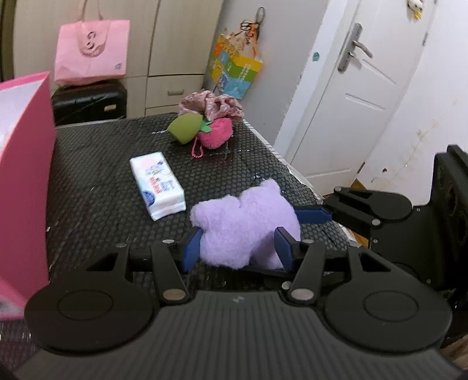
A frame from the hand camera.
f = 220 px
If you index the photo as a matrix with rows counted from the top, does the lilac plush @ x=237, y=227 sit in a later row than the hot-pink pompom?
A. yes
B. no
Answer:
A
Suppose a sound pulse were emitted from the camera. Which would it hit sooner, the hot-pink pompom or the lilac plush?
A. the hot-pink pompom
B. the lilac plush
Answer:
B
If y grows downward from the top of the photo, does the lilac plush have a bigger y than the hot-pink pompom?
A. yes
B. no
Answer:
A
Advising a photographer using on-camera flash on two matching objects: which risks being underexposed, the lilac plush or the hot-pink pompom?
A. the hot-pink pompom
B. the lilac plush
Answer:
A
